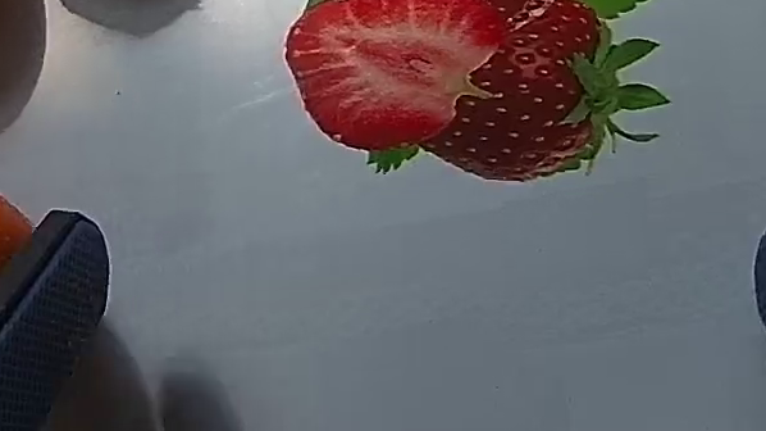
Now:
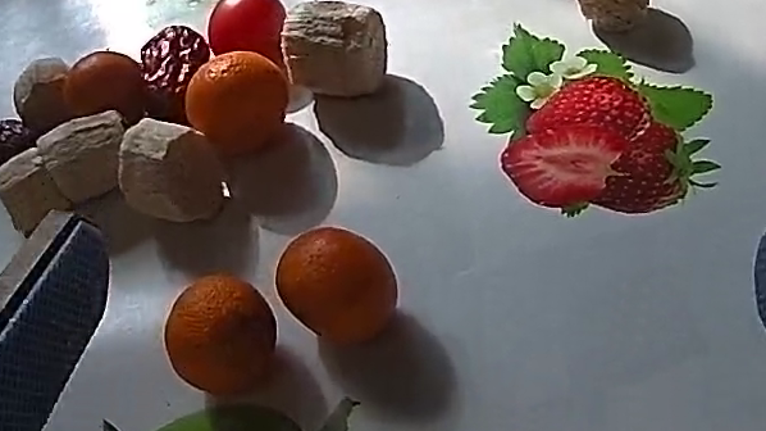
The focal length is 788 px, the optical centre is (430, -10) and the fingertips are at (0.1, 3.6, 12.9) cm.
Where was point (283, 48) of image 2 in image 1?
out of view
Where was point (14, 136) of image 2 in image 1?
out of view
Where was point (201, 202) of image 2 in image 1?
out of view
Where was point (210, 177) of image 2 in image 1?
out of view
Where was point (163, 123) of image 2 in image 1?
out of view
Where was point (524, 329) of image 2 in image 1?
[272, 379]
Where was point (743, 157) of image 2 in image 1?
[711, 86]
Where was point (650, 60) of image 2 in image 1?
out of view
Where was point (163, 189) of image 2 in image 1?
out of view
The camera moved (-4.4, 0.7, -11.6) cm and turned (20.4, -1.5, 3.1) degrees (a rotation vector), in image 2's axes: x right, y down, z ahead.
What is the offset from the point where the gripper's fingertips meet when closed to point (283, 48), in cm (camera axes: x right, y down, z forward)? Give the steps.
In image 1: out of view, so can't triangulate
Estimated depth ~ 27.1 cm
Right of the camera = (x - centre x) * depth / focal length = (283 - 430) * 27.1 / 788 = -5.1 cm
Down from the camera = (y - centre y) * depth / focal length = (48 - (-10)) * 27.1 / 788 = 2.0 cm
Offset = (right, down, depth) - fingertips = (-5.1, 2.0, 27.1) - (0.1, 3.6, 12.9) = (-5.2, -1.6, 14.2) cm
Would the fingertips close on that exact spot? no
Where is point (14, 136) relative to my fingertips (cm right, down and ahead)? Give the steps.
In image 1: out of view, so can't triangulate
Estimated depth ~ 26.5 cm
Right of the camera ~ -15.7 cm
Down from the camera ~ 5.5 cm
Offset = (right, down, depth) - fingertips = (-15.7, 5.5, 26.5) - (0.1, 3.6, 12.9) = (-15.8, 1.9, 13.6) cm
Would the fingertips close on that exact spot? no
